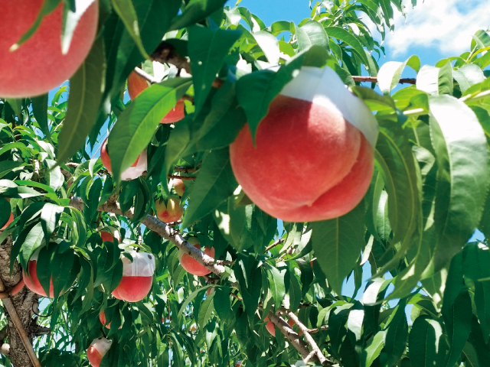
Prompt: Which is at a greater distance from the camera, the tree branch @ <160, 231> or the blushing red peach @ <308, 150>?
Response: the tree branch

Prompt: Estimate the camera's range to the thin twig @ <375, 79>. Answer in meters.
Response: 0.601 meters

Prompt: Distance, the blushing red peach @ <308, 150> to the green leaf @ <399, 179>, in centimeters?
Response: 6.8 centimeters

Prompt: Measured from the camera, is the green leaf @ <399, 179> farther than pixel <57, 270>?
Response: no

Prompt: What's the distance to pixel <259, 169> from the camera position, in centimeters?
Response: 43.0 centimeters

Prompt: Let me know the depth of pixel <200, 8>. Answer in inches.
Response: 17.7 inches

